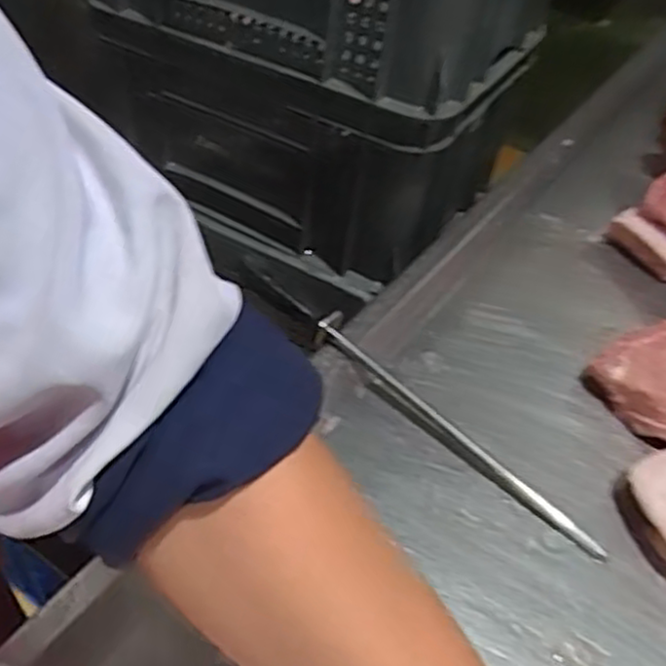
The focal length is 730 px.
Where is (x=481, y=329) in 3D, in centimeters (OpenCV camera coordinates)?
(15.5, -0.6, 80.1)

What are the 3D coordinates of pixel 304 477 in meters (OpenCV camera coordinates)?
(-0.012, 0.056, 0.287)

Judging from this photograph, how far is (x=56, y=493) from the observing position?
0.272 meters

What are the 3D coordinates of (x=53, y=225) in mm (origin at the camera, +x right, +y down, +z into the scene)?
(-99, -38, 245)

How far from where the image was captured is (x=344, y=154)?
2.733ft

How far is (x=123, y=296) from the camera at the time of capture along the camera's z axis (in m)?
0.254

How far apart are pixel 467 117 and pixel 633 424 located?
35.6 cm

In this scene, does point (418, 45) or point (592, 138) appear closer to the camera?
point (418, 45)

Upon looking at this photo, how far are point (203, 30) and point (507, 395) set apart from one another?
536 millimetres

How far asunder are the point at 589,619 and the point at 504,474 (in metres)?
0.126

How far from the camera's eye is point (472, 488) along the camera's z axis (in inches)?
25.77

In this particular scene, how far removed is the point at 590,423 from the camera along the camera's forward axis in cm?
72.7

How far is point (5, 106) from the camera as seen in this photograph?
0.779 ft

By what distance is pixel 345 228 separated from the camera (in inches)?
35.93

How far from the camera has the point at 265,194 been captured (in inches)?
36.18

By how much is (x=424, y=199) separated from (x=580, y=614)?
48.1 cm

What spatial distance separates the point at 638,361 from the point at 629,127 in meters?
0.602

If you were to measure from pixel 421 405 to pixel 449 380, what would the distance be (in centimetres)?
6.0

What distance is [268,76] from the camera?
804mm

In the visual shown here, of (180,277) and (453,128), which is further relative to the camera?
(453,128)

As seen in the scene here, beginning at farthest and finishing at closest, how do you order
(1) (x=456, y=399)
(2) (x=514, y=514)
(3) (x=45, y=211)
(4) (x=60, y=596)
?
(1) (x=456, y=399) → (2) (x=514, y=514) → (4) (x=60, y=596) → (3) (x=45, y=211)

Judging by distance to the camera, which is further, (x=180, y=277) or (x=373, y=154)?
(x=373, y=154)

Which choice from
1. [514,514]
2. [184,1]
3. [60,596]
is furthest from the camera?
[184,1]
